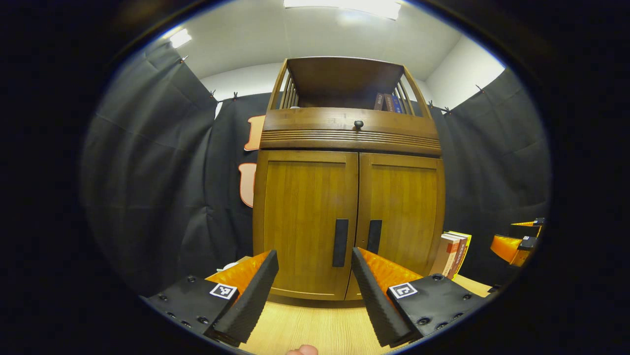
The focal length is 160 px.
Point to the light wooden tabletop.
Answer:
[315, 330]

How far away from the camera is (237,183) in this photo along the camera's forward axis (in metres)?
1.06

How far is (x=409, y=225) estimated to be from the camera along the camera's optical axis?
0.38m

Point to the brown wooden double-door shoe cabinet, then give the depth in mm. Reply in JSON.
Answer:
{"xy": [349, 197], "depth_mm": 427}

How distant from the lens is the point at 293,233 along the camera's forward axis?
0.43 meters

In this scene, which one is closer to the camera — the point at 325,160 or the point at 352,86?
the point at 325,160

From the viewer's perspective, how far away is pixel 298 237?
429mm

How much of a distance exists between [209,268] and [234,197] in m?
0.69

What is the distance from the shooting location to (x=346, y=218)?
420 millimetres

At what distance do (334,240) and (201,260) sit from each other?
1079 mm

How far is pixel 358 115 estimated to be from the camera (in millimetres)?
450

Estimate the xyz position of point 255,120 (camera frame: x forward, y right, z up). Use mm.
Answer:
(1075, -448, 525)

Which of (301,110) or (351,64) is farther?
(351,64)

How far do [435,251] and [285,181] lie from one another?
1.842ft

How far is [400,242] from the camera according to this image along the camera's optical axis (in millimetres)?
379

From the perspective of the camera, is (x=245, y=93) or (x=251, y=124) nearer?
(x=251, y=124)

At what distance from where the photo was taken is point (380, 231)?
36.2 centimetres

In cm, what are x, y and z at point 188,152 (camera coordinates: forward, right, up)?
(83.2, -87.7, 22.7)

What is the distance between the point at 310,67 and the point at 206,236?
1.43 meters
